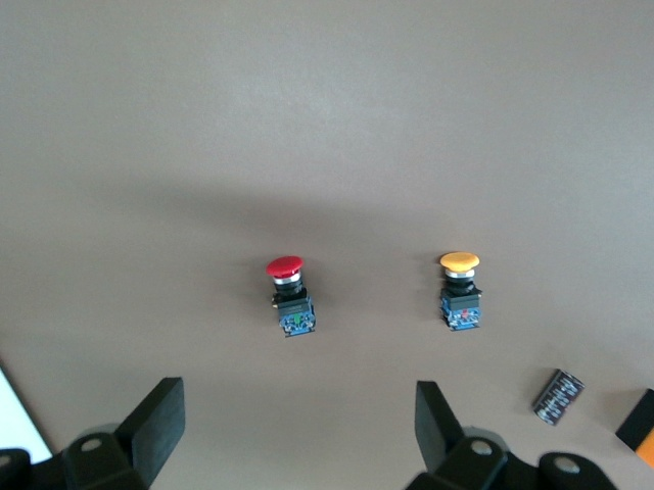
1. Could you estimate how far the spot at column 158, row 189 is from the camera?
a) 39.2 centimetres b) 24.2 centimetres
a
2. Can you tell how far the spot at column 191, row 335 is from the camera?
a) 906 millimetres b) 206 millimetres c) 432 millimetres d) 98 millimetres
c
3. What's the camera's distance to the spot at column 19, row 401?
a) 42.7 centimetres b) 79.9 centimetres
a
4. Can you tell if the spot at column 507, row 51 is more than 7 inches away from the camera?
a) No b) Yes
b
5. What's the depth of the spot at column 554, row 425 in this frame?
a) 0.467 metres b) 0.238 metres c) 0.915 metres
a
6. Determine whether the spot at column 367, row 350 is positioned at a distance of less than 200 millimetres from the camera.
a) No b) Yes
a
